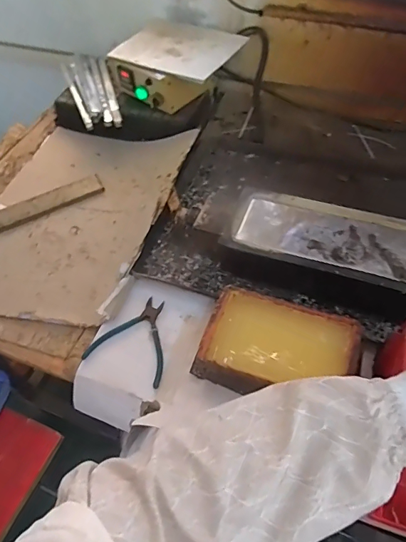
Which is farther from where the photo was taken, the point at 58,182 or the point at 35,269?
the point at 58,182

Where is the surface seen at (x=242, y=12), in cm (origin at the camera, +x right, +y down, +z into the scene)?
(9.0, -59.1, 95.8)

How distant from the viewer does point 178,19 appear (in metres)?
0.998

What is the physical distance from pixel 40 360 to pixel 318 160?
2.120 feet

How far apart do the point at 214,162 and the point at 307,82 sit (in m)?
0.336

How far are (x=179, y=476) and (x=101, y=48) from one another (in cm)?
112.8

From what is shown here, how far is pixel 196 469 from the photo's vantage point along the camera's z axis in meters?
0.296

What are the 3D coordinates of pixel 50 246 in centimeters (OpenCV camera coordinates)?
(-29.4, -4.7, 81.0)

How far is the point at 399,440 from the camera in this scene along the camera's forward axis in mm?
303

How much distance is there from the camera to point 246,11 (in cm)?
95.2

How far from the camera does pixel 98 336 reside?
25.82 inches

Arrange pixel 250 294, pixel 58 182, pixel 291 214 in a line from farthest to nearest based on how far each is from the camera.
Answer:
pixel 58 182, pixel 291 214, pixel 250 294

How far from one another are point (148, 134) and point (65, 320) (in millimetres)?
481

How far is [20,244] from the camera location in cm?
81.2

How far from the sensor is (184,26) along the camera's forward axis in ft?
3.269

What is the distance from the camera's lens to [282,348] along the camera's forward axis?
57.1 cm

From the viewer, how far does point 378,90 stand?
0.960m

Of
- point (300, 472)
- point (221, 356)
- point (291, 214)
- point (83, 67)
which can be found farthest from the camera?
point (83, 67)

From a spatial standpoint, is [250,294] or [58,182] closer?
[250,294]

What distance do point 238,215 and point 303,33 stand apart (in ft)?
1.710

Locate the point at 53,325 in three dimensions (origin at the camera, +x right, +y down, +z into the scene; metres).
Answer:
(-0.253, 0.092, 0.711)

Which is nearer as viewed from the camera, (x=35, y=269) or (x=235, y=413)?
(x=235, y=413)

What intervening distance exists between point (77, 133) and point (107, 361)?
25.00 inches
